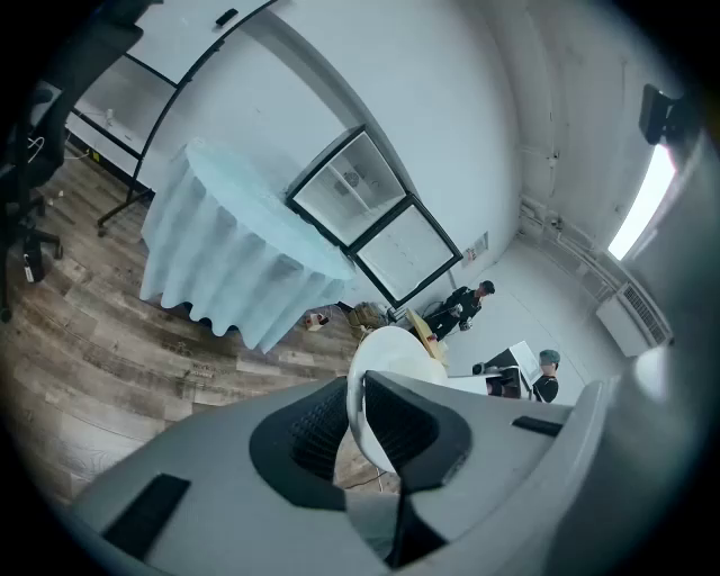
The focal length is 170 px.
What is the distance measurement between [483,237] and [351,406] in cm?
272.3

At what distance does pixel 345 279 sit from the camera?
675 mm

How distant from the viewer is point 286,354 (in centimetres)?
106.9

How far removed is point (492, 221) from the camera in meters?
1.874

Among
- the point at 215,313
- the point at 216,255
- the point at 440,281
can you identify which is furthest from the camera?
the point at 440,281

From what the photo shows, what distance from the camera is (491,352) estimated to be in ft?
6.581

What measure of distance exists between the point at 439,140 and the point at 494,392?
162.0 centimetres

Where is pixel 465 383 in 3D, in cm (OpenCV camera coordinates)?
(12.6, 11.5, 17.0)

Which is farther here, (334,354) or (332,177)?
(334,354)

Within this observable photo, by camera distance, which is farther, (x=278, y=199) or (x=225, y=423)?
(x=278, y=199)

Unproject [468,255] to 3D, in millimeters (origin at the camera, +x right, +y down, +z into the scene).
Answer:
(1564, -466, 2202)

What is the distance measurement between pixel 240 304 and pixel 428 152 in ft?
5.103

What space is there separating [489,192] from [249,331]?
8.169 feet

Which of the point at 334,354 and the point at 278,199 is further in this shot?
the point at 334,354

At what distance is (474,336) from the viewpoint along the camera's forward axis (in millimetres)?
2248

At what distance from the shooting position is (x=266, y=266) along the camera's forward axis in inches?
16.15

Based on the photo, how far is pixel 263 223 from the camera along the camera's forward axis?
1.401 feet

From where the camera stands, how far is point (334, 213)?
97.0cm

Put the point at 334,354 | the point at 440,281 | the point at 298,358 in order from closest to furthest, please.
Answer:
the point at 298,358
the point at 334,354
the point at 440,281

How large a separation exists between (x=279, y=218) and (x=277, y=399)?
0.609m

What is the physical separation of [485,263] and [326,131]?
298.3 cm

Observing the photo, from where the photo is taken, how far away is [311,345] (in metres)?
1.332

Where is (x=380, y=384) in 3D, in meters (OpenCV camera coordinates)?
(0.012, 0.057, 0.092)
